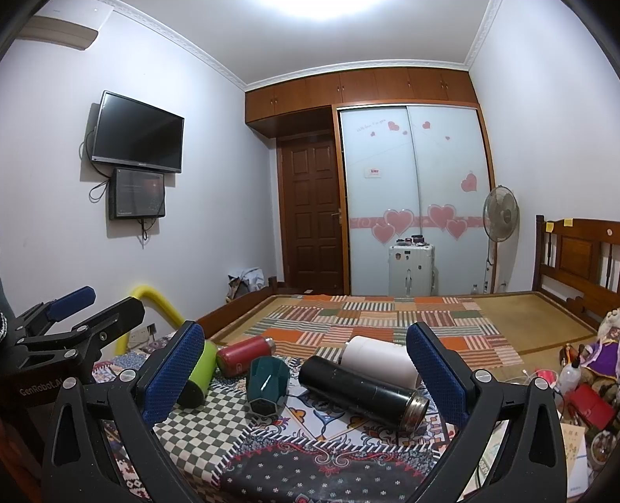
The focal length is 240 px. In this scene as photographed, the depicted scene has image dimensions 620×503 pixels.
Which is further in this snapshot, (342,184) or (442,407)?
(342,184)

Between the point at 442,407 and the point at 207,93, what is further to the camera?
the point at 207,93

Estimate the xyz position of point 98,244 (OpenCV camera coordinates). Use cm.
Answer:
(-112.1, -4.5, 92.4)

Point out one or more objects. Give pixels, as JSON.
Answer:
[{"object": "table", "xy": [310, 480]}, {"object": "spray bottle", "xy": [570, 374]}, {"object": "red box", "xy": [588, 404]}]

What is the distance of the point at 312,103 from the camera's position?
2.19 metres

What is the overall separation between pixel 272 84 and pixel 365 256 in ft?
7.10

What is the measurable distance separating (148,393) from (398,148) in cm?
242.2

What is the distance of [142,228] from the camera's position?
1.23 meters

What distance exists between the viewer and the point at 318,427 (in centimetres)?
27.7

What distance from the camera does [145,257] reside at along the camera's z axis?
1255 mm

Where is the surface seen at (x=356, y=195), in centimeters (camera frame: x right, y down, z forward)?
(44.4, -53.5, 224.7)

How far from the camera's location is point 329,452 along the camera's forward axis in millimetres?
226

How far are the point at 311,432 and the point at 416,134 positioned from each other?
241.7 cm

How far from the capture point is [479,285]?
6.360 feet

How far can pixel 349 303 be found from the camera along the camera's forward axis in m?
1.39

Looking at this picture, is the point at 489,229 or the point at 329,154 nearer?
the point at 489,229

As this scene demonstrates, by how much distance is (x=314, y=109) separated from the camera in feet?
7.24

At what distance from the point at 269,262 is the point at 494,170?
2795 mm
